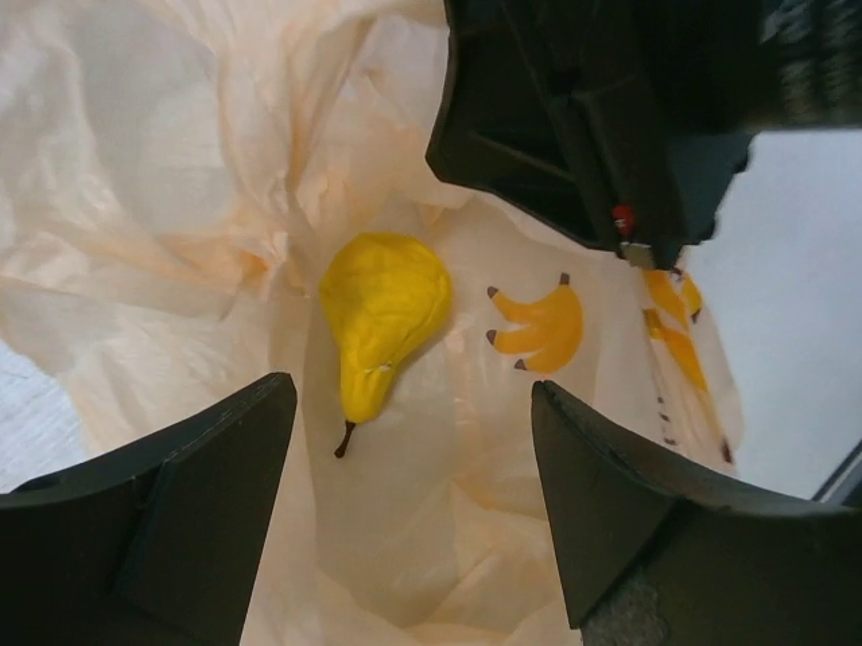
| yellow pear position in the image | (x=384, y=312) |
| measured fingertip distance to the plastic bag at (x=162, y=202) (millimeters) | 200 |
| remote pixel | can't see any remote |
